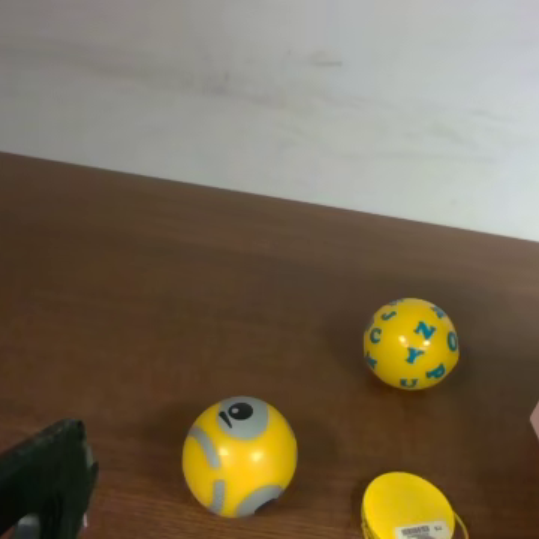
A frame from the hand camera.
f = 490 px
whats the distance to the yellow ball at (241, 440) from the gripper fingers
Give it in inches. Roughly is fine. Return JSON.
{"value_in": 6}

